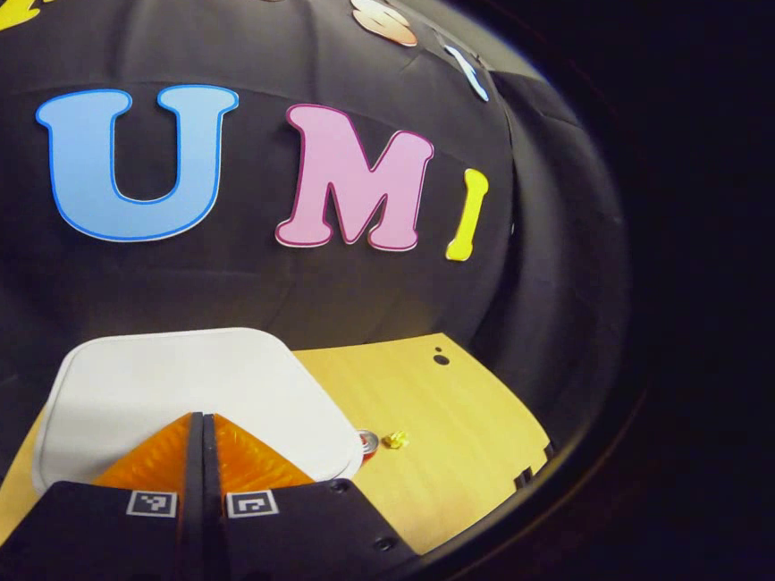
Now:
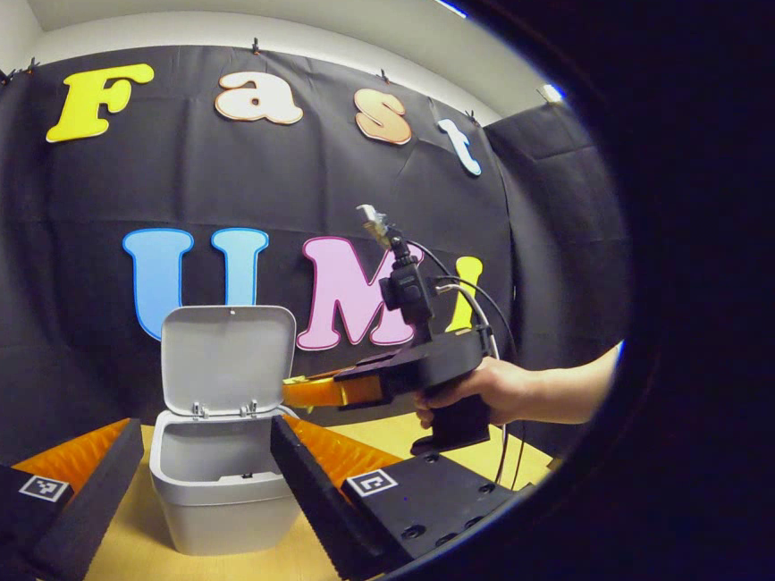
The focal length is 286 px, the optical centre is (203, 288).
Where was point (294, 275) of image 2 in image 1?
[274, 147]
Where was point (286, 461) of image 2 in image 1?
on the gripper
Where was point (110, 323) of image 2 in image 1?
[27, 223]
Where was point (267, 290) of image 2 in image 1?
[236, 164]
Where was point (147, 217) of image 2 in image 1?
[71, 81]
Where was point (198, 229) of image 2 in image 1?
[140, 87]
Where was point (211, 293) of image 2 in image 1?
[157, 165]
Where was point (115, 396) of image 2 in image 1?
[48, 318]
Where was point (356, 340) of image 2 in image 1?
[351, 238]
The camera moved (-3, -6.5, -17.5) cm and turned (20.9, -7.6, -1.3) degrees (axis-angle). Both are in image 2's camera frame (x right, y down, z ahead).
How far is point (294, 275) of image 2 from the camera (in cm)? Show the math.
In image 1: (274, 147)
Lens distortion: too large to triangulate
Estimated depth ≈ 64.7 cm
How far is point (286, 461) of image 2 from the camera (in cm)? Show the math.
In image 1: it moves with the camera, so can't triangulate
Estimated depth ≈ 10.6 cm
